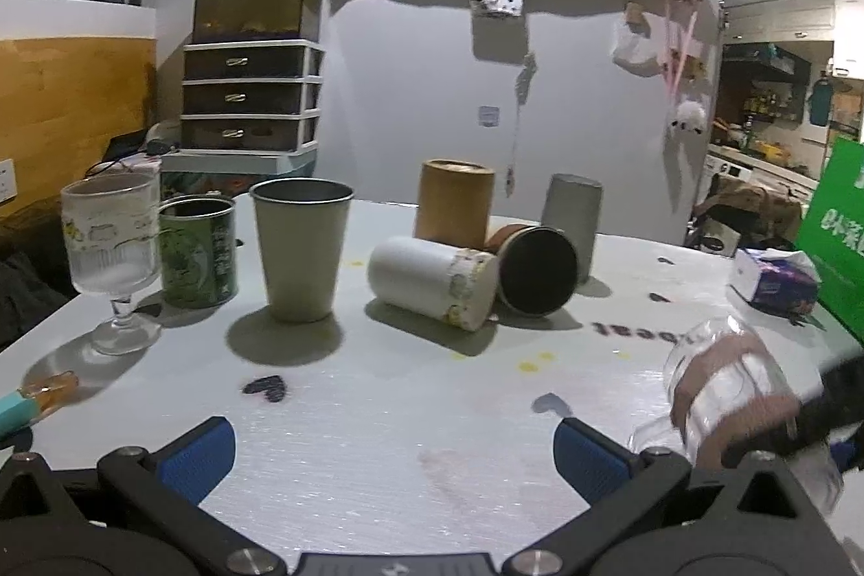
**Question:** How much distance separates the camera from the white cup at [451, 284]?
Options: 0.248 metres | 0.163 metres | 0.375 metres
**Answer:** 0.375 metres

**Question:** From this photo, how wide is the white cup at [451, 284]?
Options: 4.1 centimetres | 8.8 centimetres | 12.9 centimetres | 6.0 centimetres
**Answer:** 6.0 centimetres

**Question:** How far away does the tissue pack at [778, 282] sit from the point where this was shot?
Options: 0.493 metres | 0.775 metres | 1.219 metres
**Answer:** 0.493 metres

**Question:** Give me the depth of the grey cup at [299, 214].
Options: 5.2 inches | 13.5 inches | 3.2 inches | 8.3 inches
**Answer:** 13.5 inches

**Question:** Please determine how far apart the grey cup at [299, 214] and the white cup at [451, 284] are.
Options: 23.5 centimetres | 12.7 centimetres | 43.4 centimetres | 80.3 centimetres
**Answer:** 12.7 centimetres

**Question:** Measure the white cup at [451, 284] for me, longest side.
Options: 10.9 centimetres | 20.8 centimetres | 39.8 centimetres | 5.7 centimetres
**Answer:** 10.9 centimetres

